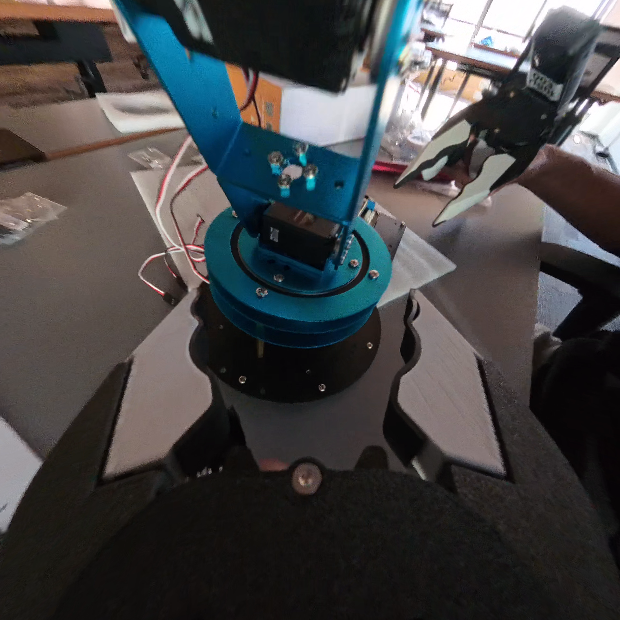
**Looking at this photo, what's the depth of the spot at pixel (257, 334)? Tell me briefly.**
Around 153 millimeters.

**Now determine: the spot at pixel (397, 228) or the spot at pixel (614, 42), which is farther from the camera? Answer in a sentence.**
My answer is the spot at pixel (614, 42).

**Which sits closer to the camera, the spot at pixel (129, 271) or the spot at pixel (178, 600), in this frame? Answer in a sentence.**
The spot at pixel (178, 600) sits closer.

**how far is the spot at pixel (257, 334) from the spot at pixel (397, 228) in real life
Answer in a sentence.**
It's about 255 millimeters.

**What's the length of the vector from the spot at pixel (178, 600) to the spot at pixel (215, 317)? Tell me briefly.**
186 millimeters or so.

**If I drew a straight line from the spot at pixel (235, 354) to the spot at pixel (129, 271), how long would it be? Answer in a sentence.**
It comes to 136 millimeters.

